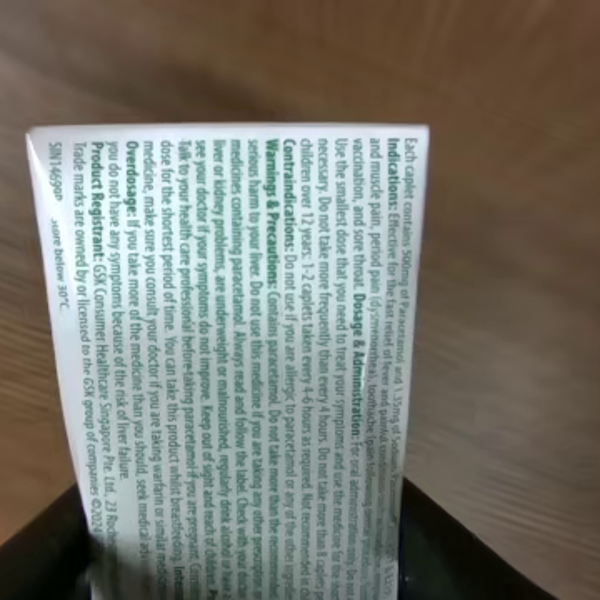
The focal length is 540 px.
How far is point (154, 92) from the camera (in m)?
0.120
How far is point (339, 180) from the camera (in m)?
0.068
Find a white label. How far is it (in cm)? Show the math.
Position in the image: (230, 232)
Edges: (57, 362), (410, 362)
Apparent span = 410 - 57 = 353 px
Actual span ≈ 4.8 cm
Depth = focal length * actual span / apparent span = 540 * 4.8 / 353 = 7.3 cm
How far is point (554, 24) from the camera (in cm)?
12.2
